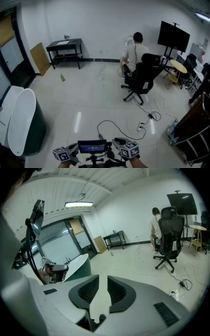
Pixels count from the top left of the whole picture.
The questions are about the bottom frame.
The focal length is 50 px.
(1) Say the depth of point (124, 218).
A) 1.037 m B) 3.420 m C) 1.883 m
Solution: C
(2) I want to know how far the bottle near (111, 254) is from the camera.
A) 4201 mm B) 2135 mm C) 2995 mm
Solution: B
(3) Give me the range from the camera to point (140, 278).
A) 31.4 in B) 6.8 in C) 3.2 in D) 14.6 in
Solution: A
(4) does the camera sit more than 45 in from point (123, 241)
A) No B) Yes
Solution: B
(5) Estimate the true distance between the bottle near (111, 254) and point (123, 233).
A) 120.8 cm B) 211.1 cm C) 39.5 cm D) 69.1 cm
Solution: A
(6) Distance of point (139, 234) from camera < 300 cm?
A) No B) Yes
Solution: B
